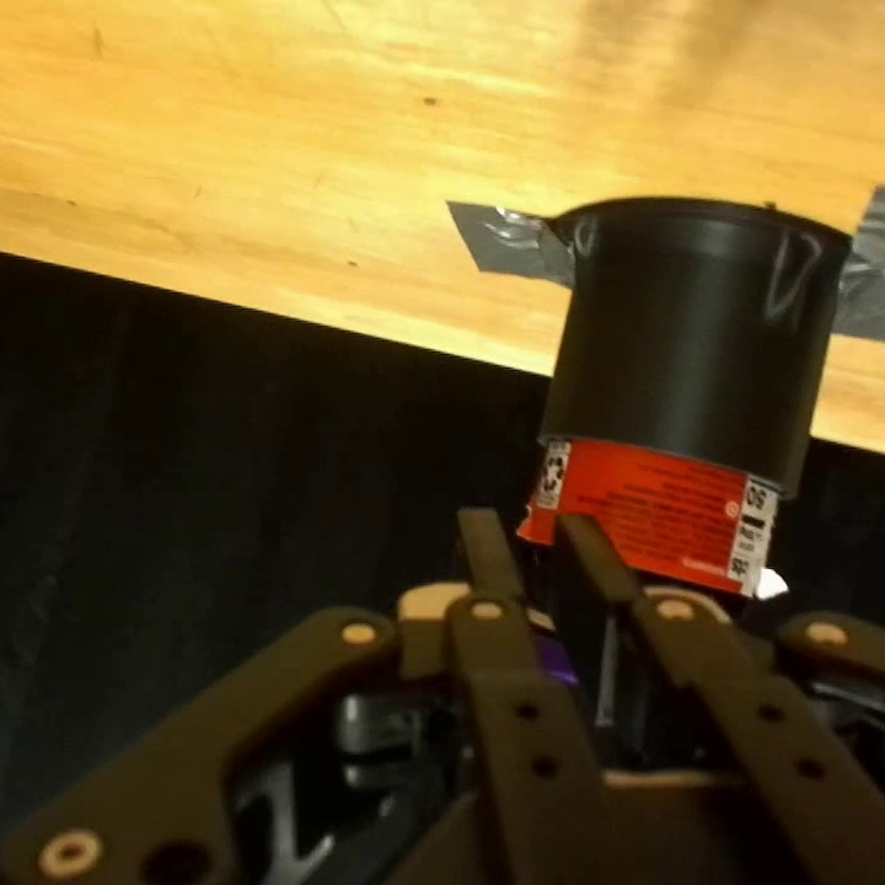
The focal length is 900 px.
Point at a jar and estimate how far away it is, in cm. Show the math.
Pixel: (654, 514)
Opposite edges: (538, 482), (768, 541)
Size in pixels = sqrt((768 - 538)^2 + (541 - 482)^2) = 237 px
Physical size ≈ 6.8 cm
Depth = focal length * physical size / size in pixels = 900 * 6.8 / 237 = 25.8 cm
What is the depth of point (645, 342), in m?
0.261
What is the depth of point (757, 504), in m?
0.261
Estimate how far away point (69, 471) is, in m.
0.823
